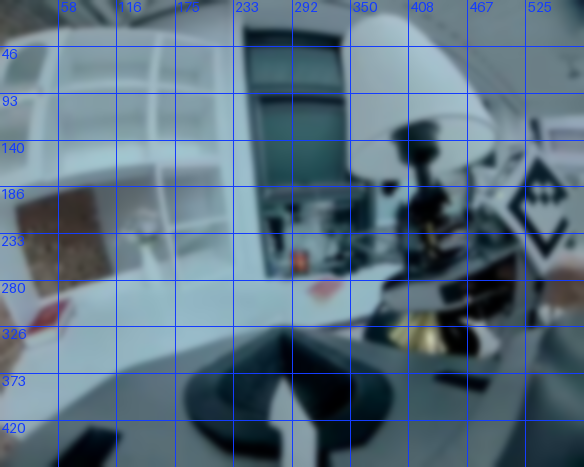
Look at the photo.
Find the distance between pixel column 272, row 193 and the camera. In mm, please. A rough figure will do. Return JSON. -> {"result_mm": 1223}
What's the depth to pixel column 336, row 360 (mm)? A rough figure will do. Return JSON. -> {"result_mm": 64}
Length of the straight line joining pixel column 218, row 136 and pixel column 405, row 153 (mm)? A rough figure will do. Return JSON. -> {"result_mm": 726}
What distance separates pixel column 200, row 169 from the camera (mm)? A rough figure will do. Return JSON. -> {"result_mm": 678}
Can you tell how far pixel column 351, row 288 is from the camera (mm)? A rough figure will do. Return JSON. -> {"result_mm": 1245}
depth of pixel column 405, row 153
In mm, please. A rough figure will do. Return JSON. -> {"result_mm": 147}
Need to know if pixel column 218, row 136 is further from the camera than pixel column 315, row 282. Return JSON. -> {"result": false}
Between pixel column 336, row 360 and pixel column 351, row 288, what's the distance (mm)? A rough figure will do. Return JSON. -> {"result_mm": 1309}
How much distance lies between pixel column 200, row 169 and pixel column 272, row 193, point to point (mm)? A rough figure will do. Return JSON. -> {"result_mm": 604}
